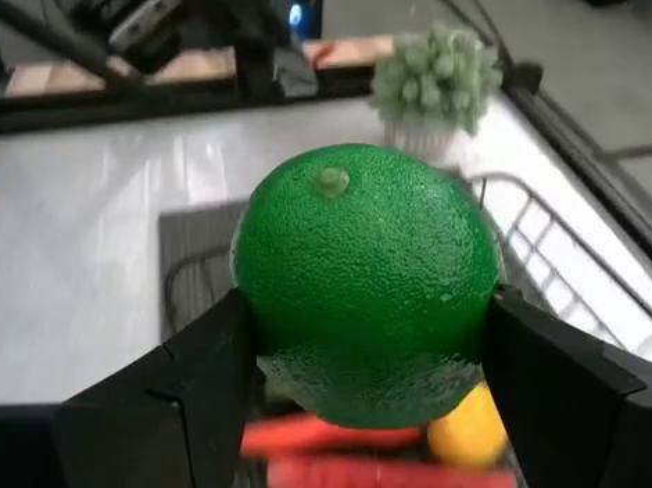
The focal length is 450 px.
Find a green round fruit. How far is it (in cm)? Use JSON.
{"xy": [366, 279], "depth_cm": 8.8}
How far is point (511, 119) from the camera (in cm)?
62.7
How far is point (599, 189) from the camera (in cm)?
52.2
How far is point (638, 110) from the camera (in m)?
2.196
